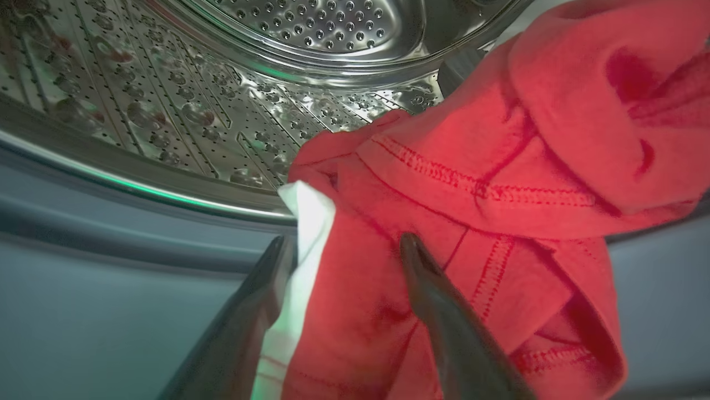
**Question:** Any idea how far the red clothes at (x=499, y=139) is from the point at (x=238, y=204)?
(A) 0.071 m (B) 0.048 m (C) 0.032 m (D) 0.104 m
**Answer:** (D) 0.104 m

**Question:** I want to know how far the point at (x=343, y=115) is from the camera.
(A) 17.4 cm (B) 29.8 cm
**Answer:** (B) 29.8 cm

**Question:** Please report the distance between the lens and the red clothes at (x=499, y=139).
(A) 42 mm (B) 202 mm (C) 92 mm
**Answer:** (C) 92 mm

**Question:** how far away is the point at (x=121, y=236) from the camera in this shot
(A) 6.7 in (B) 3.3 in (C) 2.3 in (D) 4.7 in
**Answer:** (B) 3.3 in

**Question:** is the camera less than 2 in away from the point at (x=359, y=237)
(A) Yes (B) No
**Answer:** (B) No

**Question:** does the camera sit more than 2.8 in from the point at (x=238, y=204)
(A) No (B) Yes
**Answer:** (B) Yes

